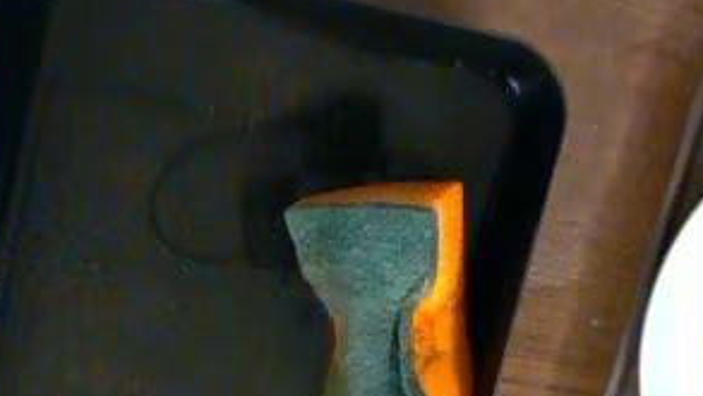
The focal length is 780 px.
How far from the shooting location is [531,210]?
0.263 meters

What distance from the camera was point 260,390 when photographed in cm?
30.0

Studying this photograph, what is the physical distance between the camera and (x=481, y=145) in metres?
0.291

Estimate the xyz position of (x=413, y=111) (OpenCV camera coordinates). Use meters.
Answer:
(0.024, -0.032, 0.290)

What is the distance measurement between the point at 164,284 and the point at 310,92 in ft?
0.293

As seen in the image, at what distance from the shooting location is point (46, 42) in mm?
288

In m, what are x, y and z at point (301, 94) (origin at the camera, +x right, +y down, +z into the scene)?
(-0.018, -0.038, 0.290)

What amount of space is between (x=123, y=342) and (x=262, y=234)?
0.215 feet

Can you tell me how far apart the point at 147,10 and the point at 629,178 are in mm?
190

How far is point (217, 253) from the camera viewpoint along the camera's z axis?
0.296m

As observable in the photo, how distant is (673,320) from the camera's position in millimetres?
293

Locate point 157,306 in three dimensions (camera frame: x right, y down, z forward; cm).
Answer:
(-7.1, 4.0, 29.8)

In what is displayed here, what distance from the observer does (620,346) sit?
298mm

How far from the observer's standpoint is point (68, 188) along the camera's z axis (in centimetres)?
29.4

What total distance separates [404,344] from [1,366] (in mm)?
152

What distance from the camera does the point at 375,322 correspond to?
10.29 inches

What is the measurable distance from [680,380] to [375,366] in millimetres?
127

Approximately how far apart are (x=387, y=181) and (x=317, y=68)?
0.049 m
